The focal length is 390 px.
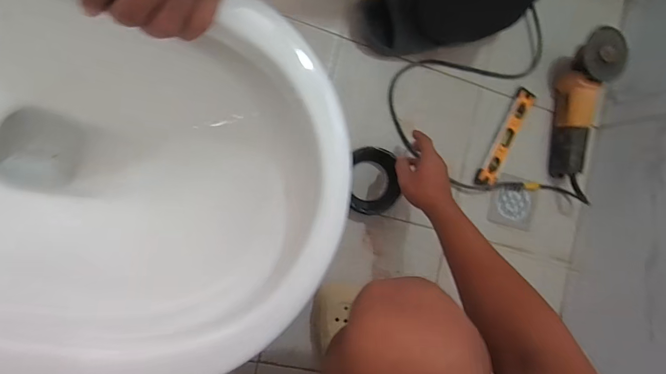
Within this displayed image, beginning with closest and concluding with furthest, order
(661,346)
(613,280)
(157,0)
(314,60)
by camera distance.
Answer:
1. (157,0)
2. (314,60)
3. (661,346)
4. (613,280)

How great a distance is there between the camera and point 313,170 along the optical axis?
319mm

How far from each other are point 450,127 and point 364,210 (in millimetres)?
241

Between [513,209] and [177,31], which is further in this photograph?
[513,209]

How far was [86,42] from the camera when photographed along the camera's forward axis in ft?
1.32

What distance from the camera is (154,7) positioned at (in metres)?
0.27

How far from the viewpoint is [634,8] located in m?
0.82

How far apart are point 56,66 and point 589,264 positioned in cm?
91.8

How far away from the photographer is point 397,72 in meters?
0.72

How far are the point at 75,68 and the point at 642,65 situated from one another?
38.28 inches

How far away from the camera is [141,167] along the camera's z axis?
0.46 meters

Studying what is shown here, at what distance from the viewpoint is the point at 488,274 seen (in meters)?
0.46

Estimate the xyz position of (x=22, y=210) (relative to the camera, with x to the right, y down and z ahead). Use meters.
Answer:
(-0.312, 0.024, 0.389)

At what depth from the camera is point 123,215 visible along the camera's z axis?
1.411ft

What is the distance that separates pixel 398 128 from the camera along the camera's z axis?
727mm

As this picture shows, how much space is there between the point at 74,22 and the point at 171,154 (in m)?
0.16

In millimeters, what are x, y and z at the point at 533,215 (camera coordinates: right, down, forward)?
(410, 58, 794)

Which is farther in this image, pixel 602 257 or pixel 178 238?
pixel 602 257

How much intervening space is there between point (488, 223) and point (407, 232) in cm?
17.2

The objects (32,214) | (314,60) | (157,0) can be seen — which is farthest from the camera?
(32,214)

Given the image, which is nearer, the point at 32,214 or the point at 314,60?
the point at 314,60

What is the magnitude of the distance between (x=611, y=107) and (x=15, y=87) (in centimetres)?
102.1

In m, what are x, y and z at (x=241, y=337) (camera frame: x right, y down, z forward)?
(-0.071, 0.116, 0.300)
